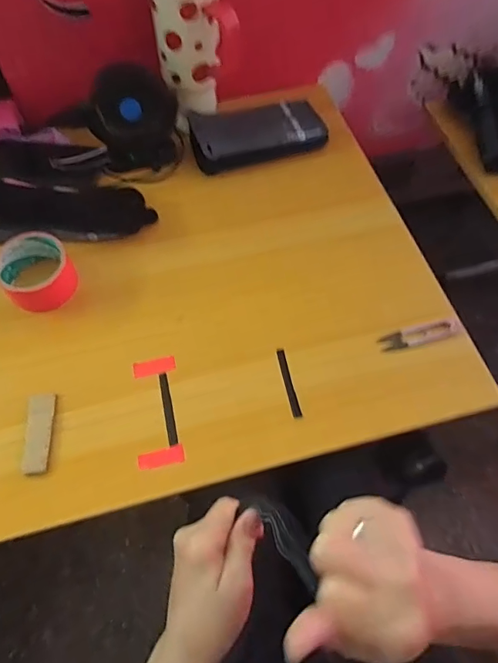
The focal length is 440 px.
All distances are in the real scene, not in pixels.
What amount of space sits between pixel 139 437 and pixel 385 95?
761mm

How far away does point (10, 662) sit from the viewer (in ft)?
2.757

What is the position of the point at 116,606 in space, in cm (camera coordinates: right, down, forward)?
(-26.8, 55.1, 89.9)

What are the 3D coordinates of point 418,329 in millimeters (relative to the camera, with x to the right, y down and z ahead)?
(210, -2, 557)

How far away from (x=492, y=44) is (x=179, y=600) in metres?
0.970

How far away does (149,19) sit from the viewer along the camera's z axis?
1.860ft

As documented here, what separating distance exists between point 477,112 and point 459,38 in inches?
5.64

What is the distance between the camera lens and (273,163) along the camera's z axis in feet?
2.204

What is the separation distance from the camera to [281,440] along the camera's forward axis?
0.545m

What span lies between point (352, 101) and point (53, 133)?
57.0cm

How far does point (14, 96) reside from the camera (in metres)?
0.669

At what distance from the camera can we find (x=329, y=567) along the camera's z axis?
26.6 centimetres

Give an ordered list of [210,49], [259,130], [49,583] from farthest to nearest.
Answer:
[49,583] → [259,130] → [210,49]

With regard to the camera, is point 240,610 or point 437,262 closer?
point 240,610

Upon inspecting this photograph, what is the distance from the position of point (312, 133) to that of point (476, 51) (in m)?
0.381

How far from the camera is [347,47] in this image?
782mm

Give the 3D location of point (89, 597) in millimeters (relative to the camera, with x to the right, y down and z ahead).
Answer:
(-321, 534, 899)

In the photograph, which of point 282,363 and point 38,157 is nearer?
point 282,363

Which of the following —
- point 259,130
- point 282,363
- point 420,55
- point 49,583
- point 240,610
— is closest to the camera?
point 240,610

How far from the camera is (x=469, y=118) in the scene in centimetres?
75.4

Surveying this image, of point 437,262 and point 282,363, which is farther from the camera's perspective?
point 437,262

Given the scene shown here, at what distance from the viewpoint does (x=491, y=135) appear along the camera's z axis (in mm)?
704

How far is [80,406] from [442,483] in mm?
843
